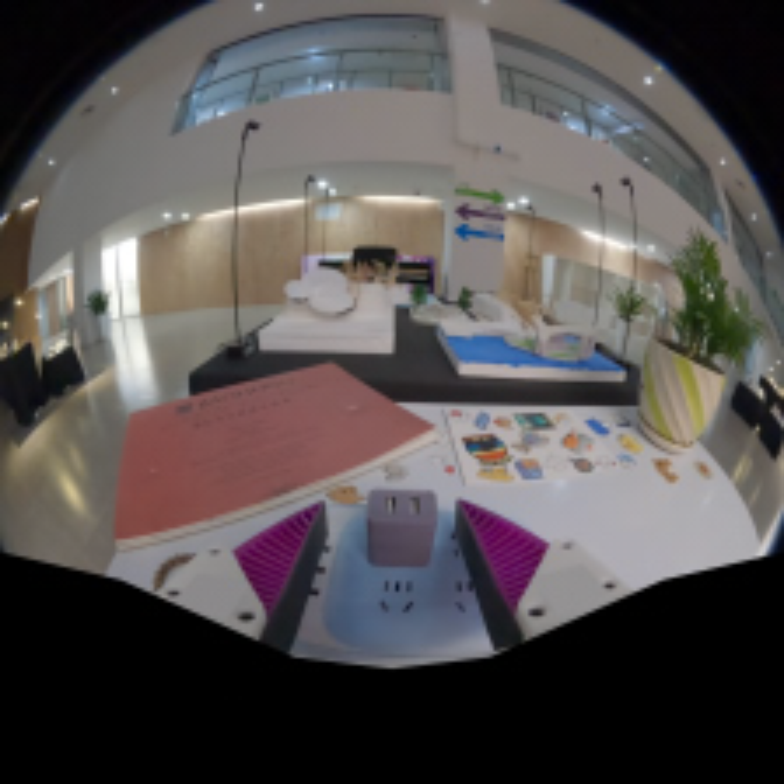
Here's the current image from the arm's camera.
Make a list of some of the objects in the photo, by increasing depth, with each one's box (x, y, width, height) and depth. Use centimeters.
- red paper notebook: [116, 364, 322, 186], 27.7 cm
- sticker sheet: [444, 406, 200, 80], 35.8 cm
- black display table: [189, 308, 451, 98], 63.7 cm
- green potted plant: [410, 284, 17, 24], 112.1 cm
- directional arrow sign: [455, 224, 49, 18], 301.8 cm
- black chair: [354, 245, 45, 21], 353.3 cm

